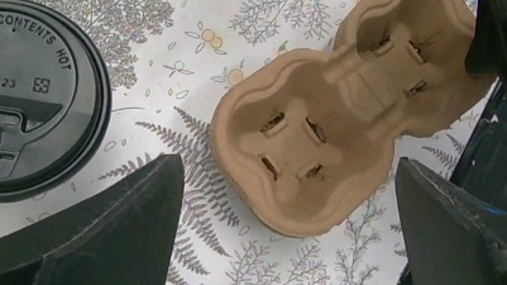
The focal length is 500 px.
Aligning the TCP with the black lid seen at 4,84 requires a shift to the left.
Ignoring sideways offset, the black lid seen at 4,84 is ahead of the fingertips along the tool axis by 58 millimetres.
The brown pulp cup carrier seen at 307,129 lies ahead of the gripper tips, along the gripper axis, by 134 millimetres.
